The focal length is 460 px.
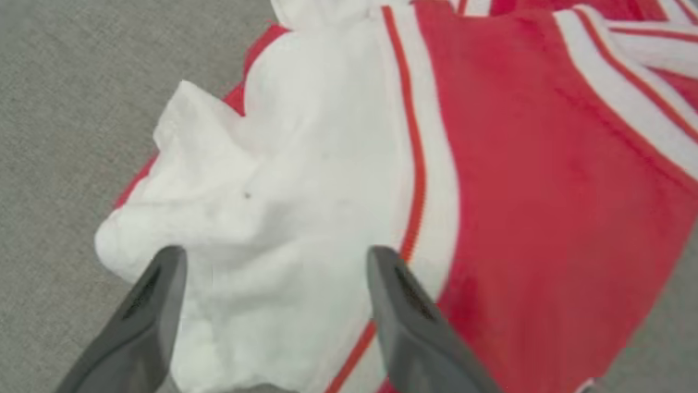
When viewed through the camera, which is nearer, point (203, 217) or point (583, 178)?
point (203, 217)

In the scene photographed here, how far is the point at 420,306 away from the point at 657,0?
0.217 meters

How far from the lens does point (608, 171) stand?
0.162 m

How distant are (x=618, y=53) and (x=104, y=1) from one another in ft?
0.744

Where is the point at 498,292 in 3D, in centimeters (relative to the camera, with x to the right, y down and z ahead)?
(4.3, 2.9, 14.0)

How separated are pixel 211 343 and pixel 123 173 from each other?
0.100 m

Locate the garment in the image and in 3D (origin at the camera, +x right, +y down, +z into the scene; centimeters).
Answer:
[510,182], at (4.8, -0.4, 14.7)

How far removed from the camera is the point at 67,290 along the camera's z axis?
0.181 meters

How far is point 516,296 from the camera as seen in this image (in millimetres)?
142

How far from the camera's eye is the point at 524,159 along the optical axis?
0.152 meters

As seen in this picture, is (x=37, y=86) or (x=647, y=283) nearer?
(x=647, y=283)

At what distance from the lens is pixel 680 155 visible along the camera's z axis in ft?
0.557

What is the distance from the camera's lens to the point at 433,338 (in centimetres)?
8.1

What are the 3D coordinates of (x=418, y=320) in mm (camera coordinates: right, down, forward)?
(13, 23, 86)

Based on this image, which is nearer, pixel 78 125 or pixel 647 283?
pixel 647 283

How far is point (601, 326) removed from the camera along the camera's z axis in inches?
6.06

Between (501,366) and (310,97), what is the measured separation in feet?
0.323

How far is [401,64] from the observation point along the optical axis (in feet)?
0.504
